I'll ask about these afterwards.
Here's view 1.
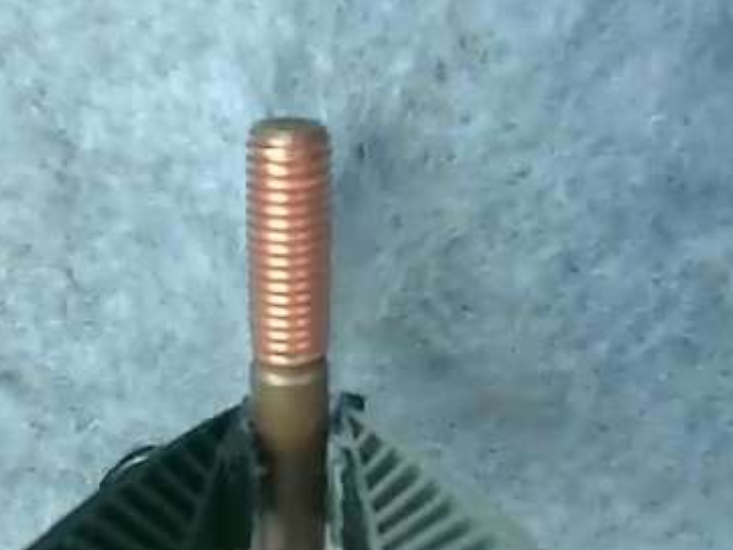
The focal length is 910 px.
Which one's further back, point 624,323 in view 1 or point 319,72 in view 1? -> point 624,323 in view 1
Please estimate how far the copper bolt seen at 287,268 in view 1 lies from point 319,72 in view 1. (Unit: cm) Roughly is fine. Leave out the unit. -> 4
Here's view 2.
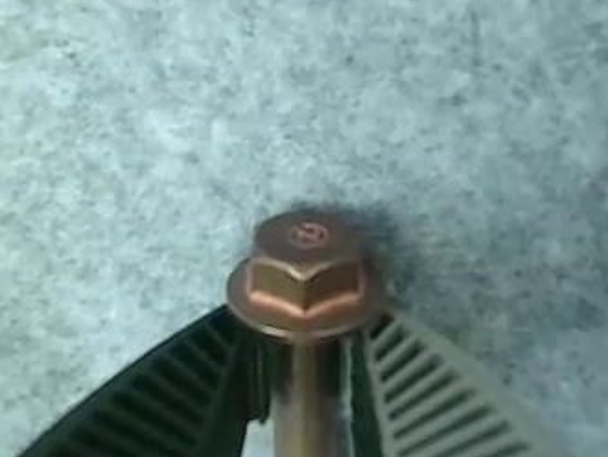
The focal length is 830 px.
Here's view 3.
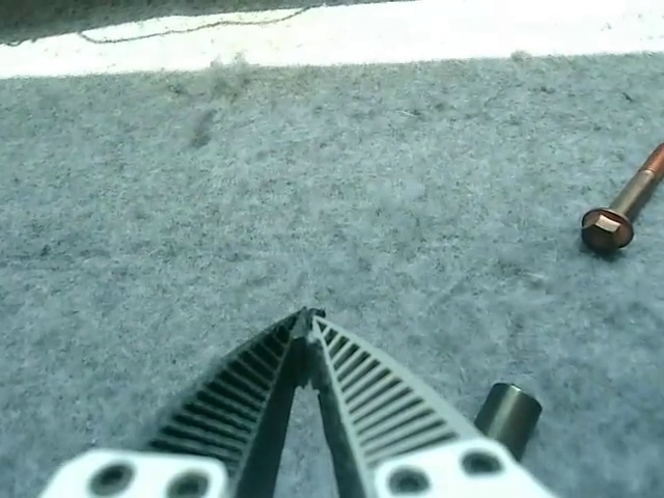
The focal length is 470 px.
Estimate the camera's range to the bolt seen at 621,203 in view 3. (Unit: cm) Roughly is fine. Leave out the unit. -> 21
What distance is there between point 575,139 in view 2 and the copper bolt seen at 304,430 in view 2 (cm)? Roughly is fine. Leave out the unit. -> 5
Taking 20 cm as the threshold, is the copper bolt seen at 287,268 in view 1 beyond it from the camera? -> No.
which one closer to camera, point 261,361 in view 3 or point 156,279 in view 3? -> point 261,361 in view 3
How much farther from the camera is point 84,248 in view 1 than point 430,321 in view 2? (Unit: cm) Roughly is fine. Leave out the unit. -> 4
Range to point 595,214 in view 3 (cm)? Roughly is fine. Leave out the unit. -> 20
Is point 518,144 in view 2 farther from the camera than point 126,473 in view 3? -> Yes.
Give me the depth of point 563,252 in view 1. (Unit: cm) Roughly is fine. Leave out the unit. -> 16
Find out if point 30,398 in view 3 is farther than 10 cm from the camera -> Yes.
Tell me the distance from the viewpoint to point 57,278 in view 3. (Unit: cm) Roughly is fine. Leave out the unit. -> 22
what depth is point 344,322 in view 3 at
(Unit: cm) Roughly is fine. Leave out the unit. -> 20
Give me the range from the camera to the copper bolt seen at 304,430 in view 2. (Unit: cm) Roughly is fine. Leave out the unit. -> 12
